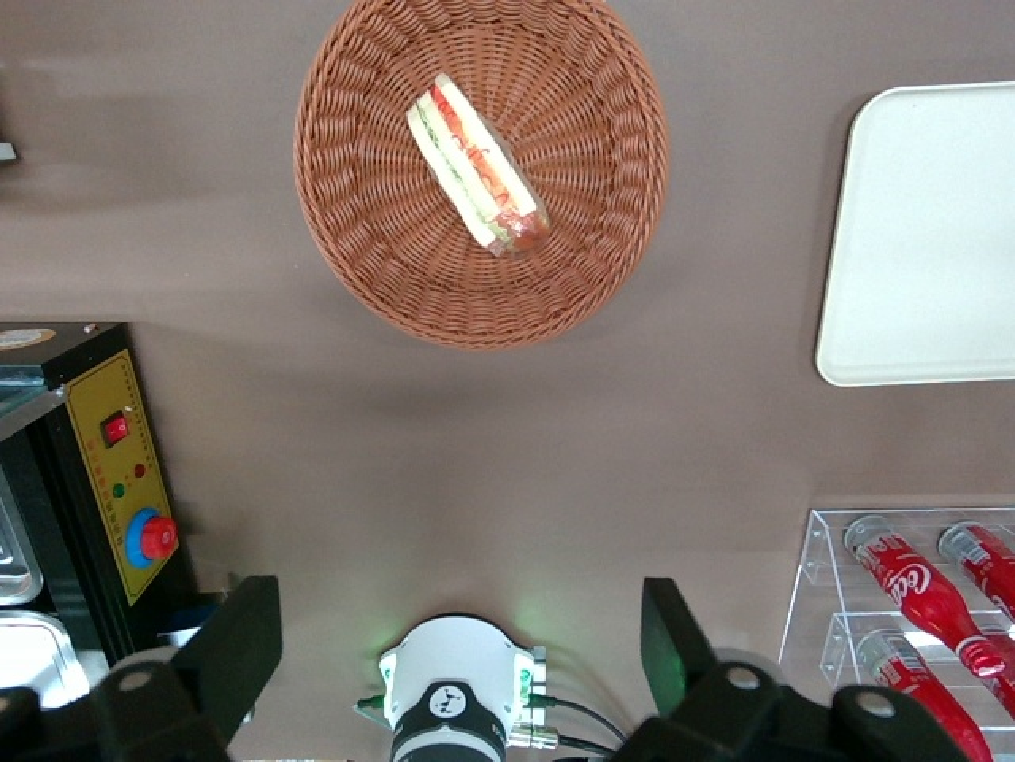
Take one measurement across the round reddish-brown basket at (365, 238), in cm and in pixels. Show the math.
Physical span: about 29.1 cm
Edge pixels: (295, 174), (666, 174)
Span in pixels = 666 - 295 = 371 px
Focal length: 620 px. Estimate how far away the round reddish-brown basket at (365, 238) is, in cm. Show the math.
Depth = focal length * physical span / span in pixels = 620 * 29.1 / 371 = 48.6 cm
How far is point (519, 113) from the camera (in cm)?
49.8
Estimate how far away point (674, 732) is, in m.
0.085
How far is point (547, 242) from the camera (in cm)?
54.2
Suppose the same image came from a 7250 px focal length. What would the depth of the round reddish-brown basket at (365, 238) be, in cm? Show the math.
Depth = focal length * physical span / span in pixels = 7250 * 29.1 / 371 = 568.7 cm
